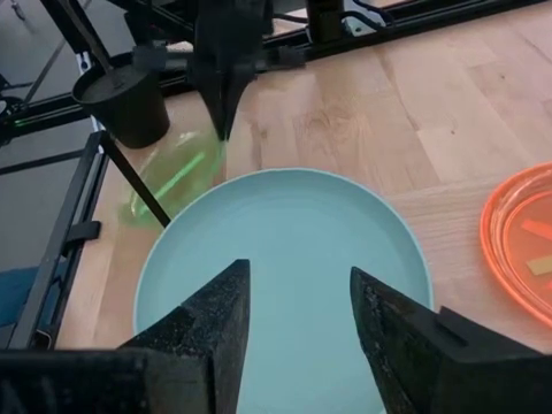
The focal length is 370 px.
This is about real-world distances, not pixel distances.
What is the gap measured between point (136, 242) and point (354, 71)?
1.216ft

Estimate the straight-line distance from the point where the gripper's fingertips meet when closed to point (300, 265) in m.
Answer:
0.169

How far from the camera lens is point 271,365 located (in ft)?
0.798

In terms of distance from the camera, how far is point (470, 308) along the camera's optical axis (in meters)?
0.262

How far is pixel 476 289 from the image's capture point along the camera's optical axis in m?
0.270

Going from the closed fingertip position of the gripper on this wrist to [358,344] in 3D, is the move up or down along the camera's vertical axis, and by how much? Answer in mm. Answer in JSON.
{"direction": "down", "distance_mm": 69}

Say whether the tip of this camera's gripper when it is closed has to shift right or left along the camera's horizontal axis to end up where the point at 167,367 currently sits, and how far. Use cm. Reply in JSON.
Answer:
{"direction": "left", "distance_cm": 1.9}

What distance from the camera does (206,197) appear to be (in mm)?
292

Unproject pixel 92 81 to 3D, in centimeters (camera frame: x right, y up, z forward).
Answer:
(-26.3, 18.0, 52.0)

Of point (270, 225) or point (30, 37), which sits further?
point (30, 37)

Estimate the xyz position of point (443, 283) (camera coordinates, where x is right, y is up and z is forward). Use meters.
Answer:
(0.122, -0.056, 0.277)

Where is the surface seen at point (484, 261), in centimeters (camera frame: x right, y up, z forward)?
(15.4, -4.0, 28.1)

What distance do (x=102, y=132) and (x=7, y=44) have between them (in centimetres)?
422.1

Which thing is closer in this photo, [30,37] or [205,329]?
[205,329]

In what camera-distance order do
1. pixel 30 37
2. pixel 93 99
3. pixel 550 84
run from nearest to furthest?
pixel 550 84 → pixel 93 99 → pixel 30 37

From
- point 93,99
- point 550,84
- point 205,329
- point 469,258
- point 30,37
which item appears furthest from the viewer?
point 30,37

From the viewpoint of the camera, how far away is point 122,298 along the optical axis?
378 mm

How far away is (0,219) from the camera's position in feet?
6.141

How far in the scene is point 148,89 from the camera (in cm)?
48.0

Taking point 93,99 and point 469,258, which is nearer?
point 469,258

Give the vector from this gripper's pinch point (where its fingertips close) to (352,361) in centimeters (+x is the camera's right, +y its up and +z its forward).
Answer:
(4.1, -7.7, 12.2)

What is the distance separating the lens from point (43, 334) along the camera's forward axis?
34.9cm

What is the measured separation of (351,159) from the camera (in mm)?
427

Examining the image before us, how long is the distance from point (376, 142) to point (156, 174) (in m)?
0.280

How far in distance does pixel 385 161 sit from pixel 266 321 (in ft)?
0.780

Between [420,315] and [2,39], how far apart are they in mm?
4608

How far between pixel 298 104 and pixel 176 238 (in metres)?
0.303
